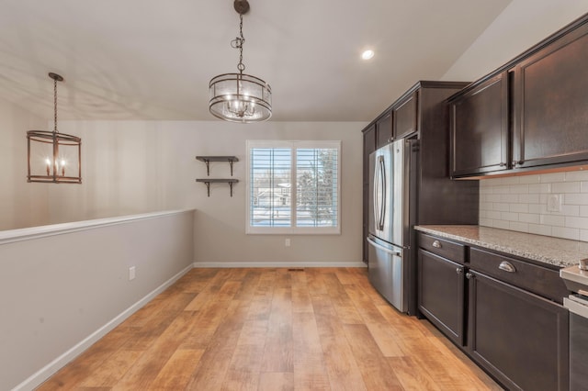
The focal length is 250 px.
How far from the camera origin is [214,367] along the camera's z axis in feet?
5.75

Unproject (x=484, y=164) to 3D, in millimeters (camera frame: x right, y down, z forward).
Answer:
(1562, -252, 2010)

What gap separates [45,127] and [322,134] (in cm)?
463

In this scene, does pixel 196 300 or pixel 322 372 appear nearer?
pixel 322 372

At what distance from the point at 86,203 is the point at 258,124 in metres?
3.16

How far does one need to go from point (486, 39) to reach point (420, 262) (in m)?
2.32

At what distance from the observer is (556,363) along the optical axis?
3.90 feet

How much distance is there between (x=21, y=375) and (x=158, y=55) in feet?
9.64

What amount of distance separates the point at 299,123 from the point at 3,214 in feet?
14.9

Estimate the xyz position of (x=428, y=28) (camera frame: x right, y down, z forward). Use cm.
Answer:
(134, -166, 244)

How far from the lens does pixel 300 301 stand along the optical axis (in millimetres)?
2820

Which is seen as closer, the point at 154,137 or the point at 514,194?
the point at 514,194

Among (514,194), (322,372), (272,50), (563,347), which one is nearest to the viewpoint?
(563,347)

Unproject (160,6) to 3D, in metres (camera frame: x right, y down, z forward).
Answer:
(-1.18, -1.67, 2.17)

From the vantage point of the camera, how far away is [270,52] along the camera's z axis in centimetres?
269

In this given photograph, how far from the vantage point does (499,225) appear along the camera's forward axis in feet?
7.38

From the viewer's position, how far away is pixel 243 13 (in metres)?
2.21

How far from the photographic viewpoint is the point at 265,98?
1.81m

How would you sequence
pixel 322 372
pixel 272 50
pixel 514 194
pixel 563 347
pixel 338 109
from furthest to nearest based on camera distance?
pixel 338 109, pixel 272 50, pixel 514 194, pixel 322 372, pixel 563 347

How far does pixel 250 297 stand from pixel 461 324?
6.88ft

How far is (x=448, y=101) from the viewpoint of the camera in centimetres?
235

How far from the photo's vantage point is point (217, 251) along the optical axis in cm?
412

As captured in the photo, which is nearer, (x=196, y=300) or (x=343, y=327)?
(x=343, y=327)
